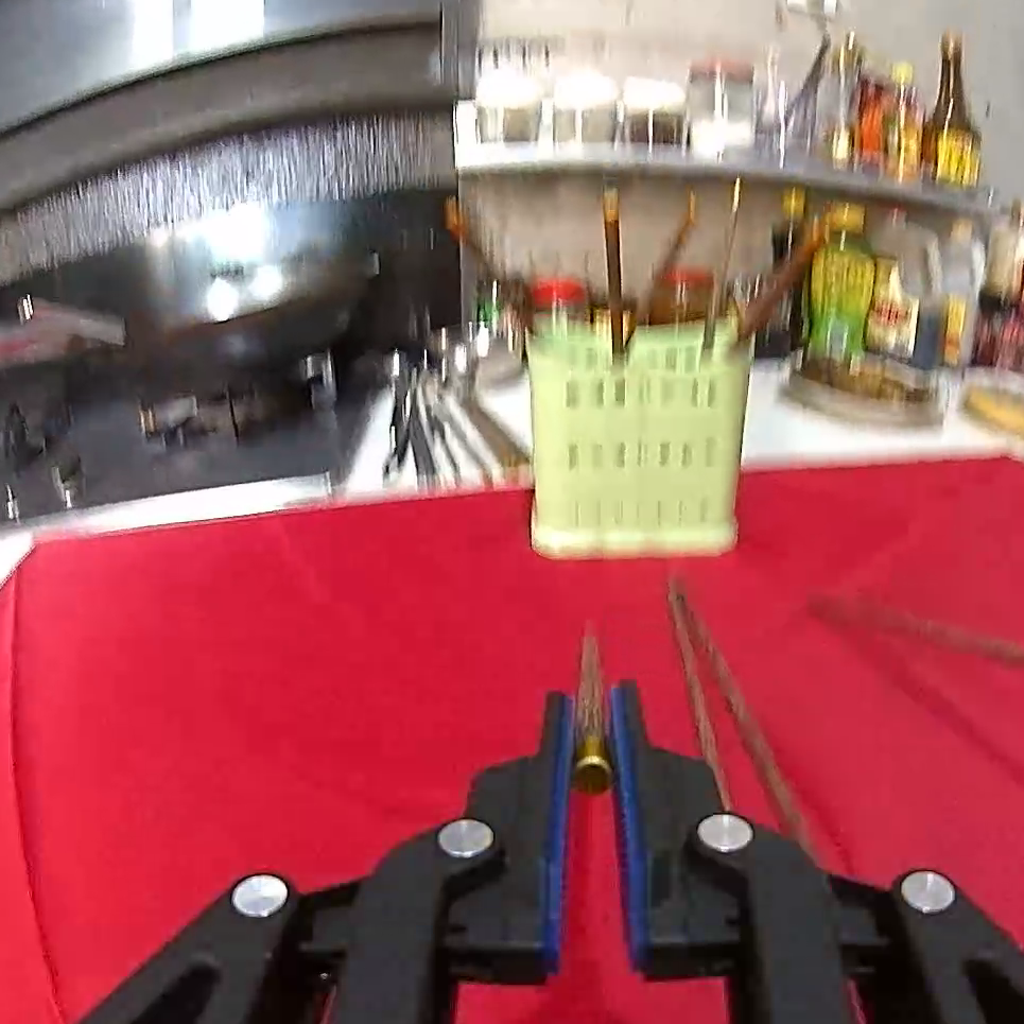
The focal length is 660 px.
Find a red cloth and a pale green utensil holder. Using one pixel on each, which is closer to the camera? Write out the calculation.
Red cloth: pixel (170, 712), depth ≈ 29.2 cm
Pale green utensil holder: pixel (636, 449), depth ≈ 40.4 cm
Depths: 29.2 < 40.4
Closer to the camera: red cloth
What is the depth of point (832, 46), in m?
0.722
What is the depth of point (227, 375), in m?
0.559
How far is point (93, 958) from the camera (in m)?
0.167
